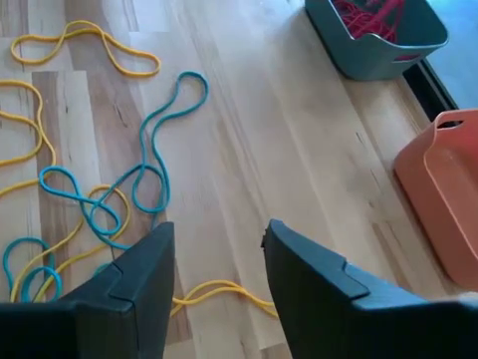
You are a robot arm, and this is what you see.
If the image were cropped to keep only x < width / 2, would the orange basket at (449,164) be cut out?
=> yes
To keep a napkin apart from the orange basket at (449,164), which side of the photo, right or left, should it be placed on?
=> left
